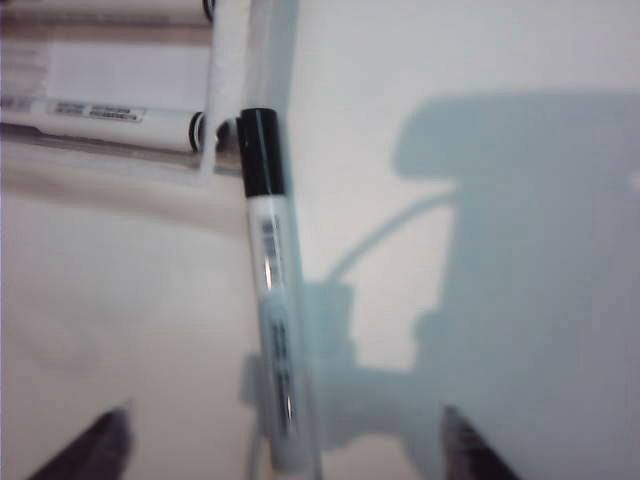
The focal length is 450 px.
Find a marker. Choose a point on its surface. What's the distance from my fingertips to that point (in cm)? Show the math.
Where the fingertips would meet: at (283, 415), depth ≈ 9.6 cm
Marker: at (174, 130), depth ≈ 17.1 cm
Forward = object depth − fingertip depth = 17.1 − 9.6 = 7.5 cm
Right of the fingertips ≈ -4.8 cm
Down from the fingertips ≈ -7.8 cm
Total distance = √(forward² + right² + down²) = √(7.5² + (-4.8)² + (-7.8)²) = 11.8 cm
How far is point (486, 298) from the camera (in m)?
0.161
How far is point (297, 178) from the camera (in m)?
0.177
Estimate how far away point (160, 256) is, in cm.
19.4
